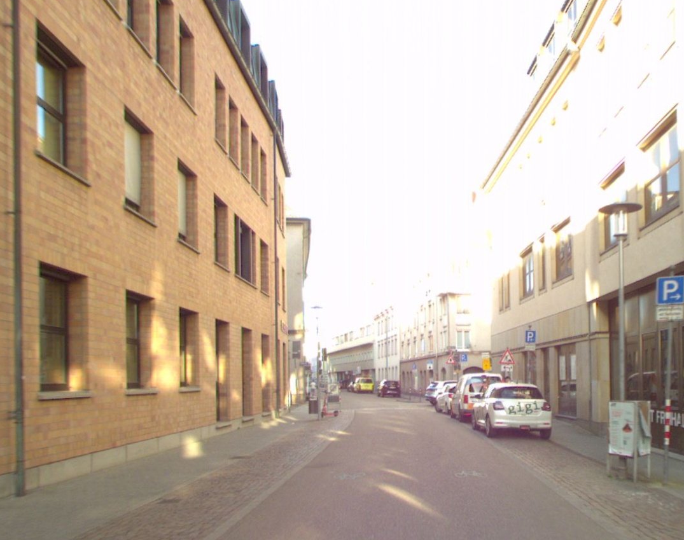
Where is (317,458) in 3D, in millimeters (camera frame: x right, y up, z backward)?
(-479, -3826, -12335)

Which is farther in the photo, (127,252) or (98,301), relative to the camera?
(127,252)

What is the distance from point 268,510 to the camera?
23.8 ft

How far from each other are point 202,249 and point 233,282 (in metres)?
3.24

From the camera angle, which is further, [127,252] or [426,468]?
[127,252]

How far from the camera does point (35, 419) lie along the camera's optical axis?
32.2 ft

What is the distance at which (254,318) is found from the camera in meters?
23.8

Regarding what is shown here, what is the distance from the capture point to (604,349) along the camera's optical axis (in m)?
17.8

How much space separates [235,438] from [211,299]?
4.11 meters

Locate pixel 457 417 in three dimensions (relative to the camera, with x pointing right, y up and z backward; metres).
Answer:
(4.76, -5.97, -24.37)

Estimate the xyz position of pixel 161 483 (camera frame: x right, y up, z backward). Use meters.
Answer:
(-2.92, -3.47, -10.06)

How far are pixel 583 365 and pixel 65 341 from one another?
14.9 m

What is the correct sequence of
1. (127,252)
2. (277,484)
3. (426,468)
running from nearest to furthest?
1. (277,484)
2. (426,468)
3. (127,252)

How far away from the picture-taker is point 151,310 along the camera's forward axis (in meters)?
14.7

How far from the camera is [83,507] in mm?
8172

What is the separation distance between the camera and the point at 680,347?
43.1 ft

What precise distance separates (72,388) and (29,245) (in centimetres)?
277

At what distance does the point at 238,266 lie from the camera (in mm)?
22342

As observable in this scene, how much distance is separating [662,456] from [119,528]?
10.7 metres

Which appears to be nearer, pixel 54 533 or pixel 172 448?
pixel 54 533

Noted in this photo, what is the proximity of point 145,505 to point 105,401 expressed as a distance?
14.0 feet

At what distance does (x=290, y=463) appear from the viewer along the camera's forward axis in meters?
12.1

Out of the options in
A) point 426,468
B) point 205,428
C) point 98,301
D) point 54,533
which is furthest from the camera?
point 205,428
